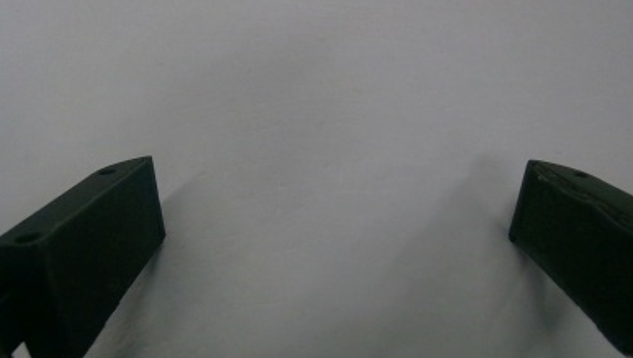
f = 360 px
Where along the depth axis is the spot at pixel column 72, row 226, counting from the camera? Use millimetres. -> The spot at pixel column 72, row 226 sits about 58 millimetres away.
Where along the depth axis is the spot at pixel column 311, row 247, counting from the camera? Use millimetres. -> The spot at pixel column 311, row 247 sits about 95 millimetres away.
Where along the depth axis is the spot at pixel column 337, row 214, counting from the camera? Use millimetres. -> The spot at pixel column 337, row 214 sits about 98 millimetres away.
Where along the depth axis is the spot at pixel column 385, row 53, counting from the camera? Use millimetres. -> The spot at pixel column 385, row 53 sits about 122 millimetres away.
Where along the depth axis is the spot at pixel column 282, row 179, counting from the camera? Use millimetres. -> The spot at pixel column 282, row 179 sits about 102 millimetres away.
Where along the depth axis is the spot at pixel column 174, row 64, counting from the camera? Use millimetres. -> The spot at pixel column 174, row 64 sits about 117 millimetres away.
